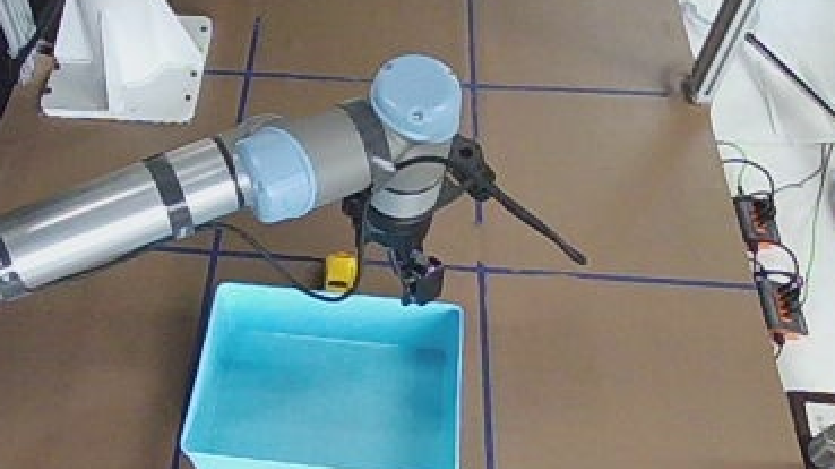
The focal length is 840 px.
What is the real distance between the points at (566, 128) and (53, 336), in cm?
88.9
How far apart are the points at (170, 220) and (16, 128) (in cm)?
74.8
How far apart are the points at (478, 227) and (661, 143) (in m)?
0.373
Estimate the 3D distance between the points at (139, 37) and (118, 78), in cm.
7.5
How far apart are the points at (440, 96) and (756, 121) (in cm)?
114.5
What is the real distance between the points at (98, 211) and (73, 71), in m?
0.796
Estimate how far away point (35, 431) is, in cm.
108.9
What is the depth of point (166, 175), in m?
0.776
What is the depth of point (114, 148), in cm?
137.7
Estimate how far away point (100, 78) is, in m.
1.442
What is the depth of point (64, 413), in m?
1.102
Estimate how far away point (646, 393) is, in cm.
112.1
